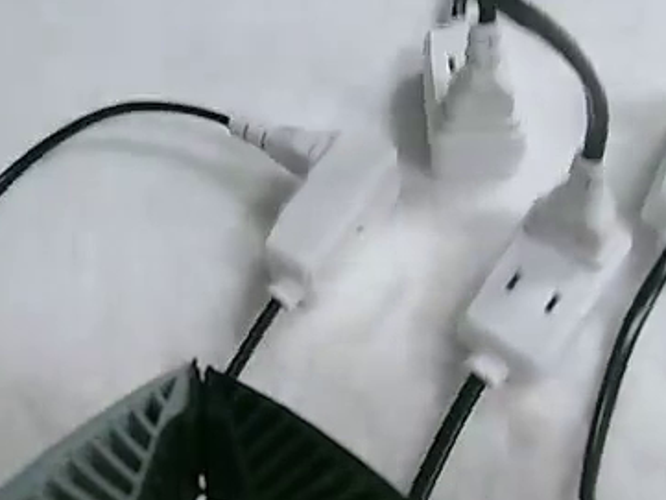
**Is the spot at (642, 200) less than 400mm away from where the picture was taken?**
Yes.

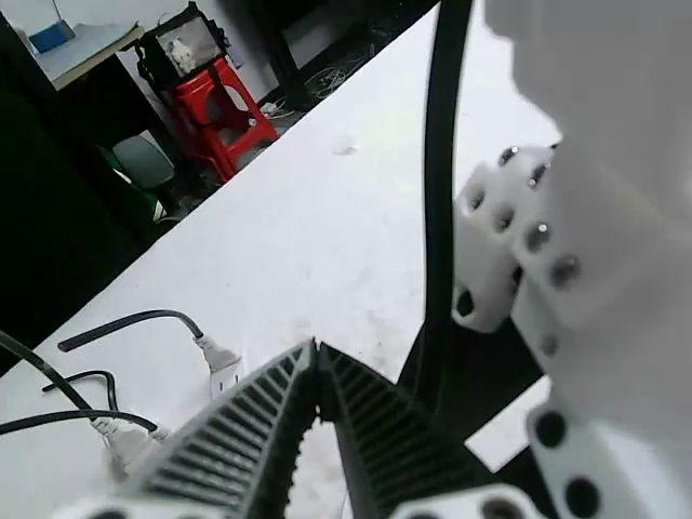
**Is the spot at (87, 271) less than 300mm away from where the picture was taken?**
No.

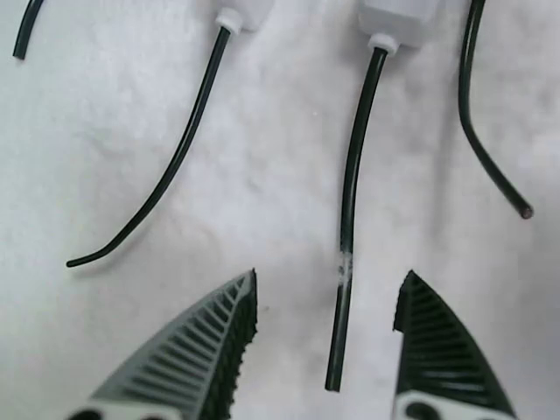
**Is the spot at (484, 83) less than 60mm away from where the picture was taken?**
No.

